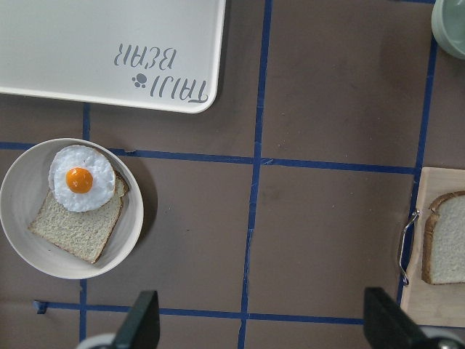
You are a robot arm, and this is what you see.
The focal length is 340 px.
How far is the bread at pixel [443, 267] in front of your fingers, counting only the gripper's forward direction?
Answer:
31.4 cm
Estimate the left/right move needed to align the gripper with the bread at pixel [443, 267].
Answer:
right: 28.8 cm
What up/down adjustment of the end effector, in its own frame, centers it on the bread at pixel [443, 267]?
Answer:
down: 11.0 cm
